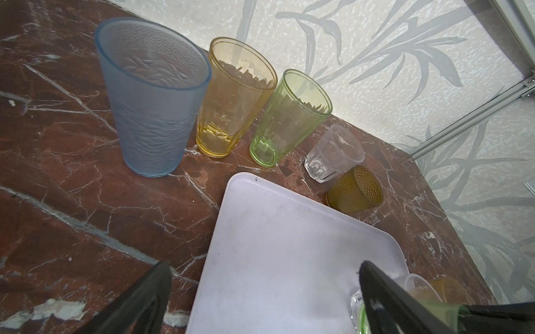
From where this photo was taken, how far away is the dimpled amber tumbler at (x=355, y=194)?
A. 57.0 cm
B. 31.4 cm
B. 31.4 cm
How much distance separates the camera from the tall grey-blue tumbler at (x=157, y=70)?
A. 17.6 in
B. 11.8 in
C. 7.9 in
C. 7.9 in
